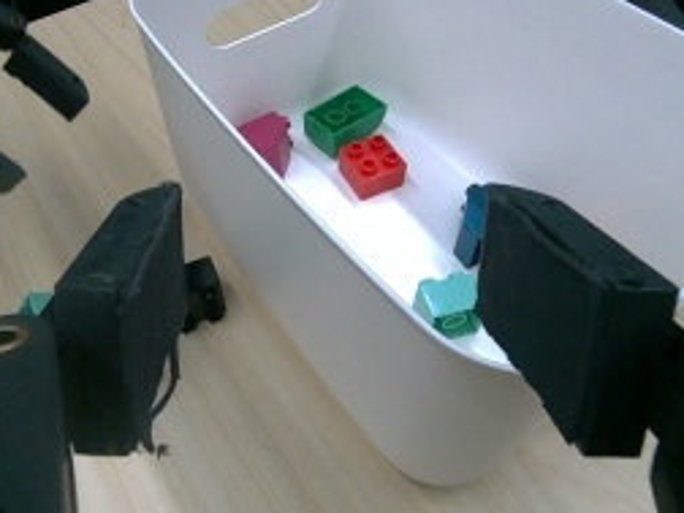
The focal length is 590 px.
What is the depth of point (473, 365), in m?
0.16
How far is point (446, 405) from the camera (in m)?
0.18
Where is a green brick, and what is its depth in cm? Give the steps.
Position in the image: (343, 118)
Edges: (310, 140), (377, 99)
Size in pixels = sqrt((377 - 310)^2 + (140 - 99)^2) = 79 px
True size ≈ 5.4 cm
Depth = focal length * true size / size in pixels = 590 * 5.4 / 79 = 40.3 cm
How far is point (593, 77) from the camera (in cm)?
28.7
